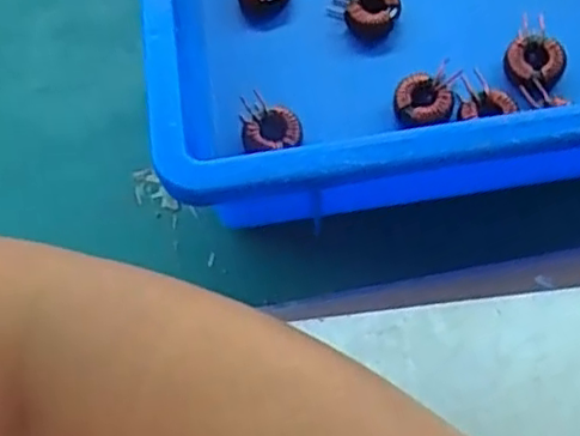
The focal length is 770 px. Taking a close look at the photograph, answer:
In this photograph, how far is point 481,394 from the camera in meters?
0.280

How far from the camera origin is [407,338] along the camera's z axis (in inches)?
11.41

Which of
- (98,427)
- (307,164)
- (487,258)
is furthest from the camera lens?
(487,258)

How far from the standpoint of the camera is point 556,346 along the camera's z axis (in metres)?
0.286

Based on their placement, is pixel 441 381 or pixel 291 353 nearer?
pixel 291 353

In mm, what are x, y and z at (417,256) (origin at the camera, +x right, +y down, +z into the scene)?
(57, 17, 344)

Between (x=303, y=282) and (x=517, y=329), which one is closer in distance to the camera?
(x=517, y=329)

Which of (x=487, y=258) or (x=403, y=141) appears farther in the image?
(x=487, y=258)

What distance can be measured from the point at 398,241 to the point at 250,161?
95 millimetres

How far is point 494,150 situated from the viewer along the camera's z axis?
0.927ft

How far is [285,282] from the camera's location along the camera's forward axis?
350 millimetres

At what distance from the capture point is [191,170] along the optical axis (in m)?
0.281

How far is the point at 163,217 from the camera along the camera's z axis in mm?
364

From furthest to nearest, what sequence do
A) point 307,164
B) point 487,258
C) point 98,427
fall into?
point 487,258 → point 307,164 → point 98,427

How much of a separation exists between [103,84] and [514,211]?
0.211 m

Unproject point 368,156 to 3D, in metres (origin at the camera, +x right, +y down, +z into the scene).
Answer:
(0.029, -0.022, 0.279)

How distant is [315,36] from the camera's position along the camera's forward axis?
1.291 feet

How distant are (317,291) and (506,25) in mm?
169

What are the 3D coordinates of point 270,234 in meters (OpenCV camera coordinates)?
(-0.009, 0.007, 0.351)

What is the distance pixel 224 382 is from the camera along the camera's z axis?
0.223 meters

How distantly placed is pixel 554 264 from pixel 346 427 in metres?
0.162

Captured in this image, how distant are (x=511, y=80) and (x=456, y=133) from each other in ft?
0.359

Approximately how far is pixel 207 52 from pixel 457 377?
0.220 meters
